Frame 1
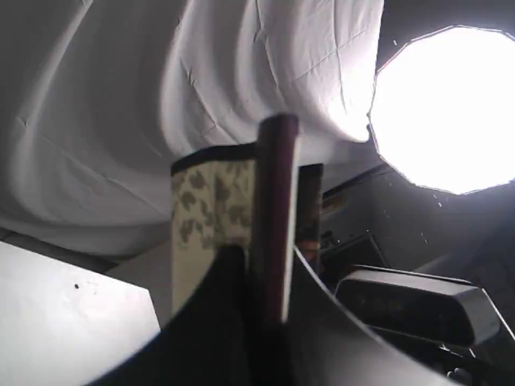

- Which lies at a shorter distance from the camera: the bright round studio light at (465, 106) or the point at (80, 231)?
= point at (80, 231)
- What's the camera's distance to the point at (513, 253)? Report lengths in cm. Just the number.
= 465
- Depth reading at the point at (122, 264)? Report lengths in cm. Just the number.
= 237
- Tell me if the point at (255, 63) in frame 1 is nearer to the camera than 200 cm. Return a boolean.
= True
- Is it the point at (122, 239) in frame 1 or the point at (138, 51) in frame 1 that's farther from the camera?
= point at (122, 239) in frame 1
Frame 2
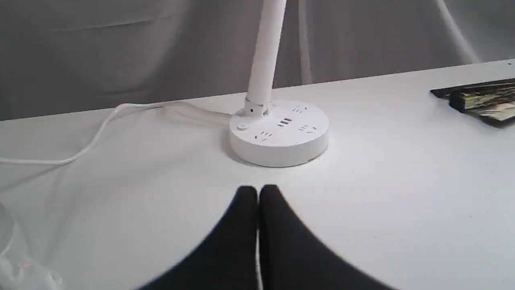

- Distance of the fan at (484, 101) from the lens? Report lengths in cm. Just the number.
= 59
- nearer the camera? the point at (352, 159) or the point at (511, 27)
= point at (352, 159)
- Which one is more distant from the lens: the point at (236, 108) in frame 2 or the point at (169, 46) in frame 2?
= point at (169, 46) in frame 2
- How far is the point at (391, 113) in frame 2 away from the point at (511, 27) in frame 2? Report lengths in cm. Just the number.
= 137
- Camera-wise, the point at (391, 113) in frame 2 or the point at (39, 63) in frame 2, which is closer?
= point at (391, 113) in frame 2
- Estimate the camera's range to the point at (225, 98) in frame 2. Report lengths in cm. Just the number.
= 68
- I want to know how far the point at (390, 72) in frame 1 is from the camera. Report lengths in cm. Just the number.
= 242
